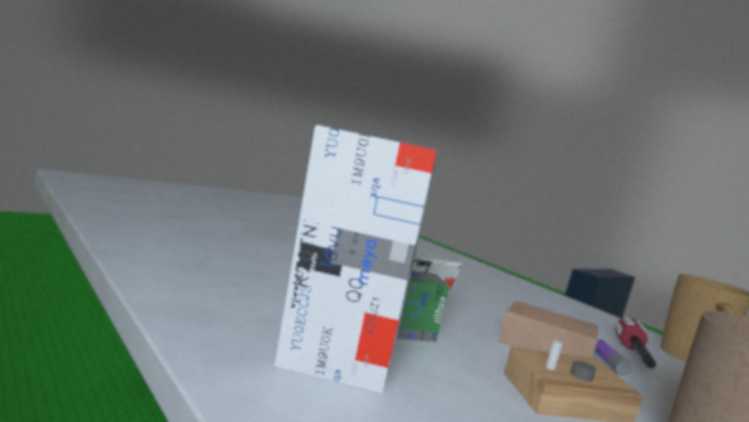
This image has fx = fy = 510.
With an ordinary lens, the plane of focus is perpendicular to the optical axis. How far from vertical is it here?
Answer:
8 deg
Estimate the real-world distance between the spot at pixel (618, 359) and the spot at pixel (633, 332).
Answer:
85 millimetres
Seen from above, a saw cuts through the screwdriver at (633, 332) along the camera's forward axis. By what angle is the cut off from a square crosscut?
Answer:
74 deg
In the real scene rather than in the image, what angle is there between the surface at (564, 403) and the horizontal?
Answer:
90 deg
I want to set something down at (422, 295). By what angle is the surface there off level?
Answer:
90 deg
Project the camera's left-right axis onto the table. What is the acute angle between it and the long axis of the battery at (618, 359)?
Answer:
90 deg
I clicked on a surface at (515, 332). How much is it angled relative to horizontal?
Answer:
90 deg
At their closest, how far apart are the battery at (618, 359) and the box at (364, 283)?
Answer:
208 millimetres
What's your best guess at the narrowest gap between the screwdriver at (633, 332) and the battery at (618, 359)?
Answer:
16 millimetres
